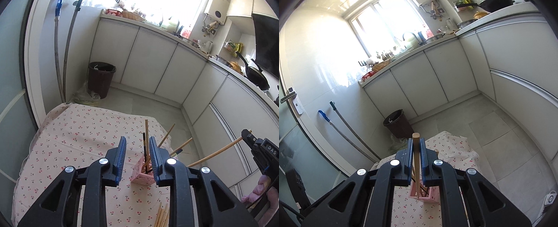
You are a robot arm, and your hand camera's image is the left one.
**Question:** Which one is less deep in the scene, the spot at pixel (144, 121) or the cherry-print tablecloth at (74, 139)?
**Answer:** Should be the cherry-print tablecloth at (74, 139).

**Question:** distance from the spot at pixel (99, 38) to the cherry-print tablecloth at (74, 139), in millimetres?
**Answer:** Approximately 971 millimetres.

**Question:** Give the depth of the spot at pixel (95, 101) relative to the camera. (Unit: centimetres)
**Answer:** Somewhere near 92.2 centimetres.

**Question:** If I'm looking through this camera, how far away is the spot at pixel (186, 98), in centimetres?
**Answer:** Maybe 129.4 centimetres.

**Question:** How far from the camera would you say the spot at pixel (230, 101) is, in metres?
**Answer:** About 0.658 metres from the camera.

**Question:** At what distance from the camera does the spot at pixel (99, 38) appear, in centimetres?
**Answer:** 87.6 centimetres.

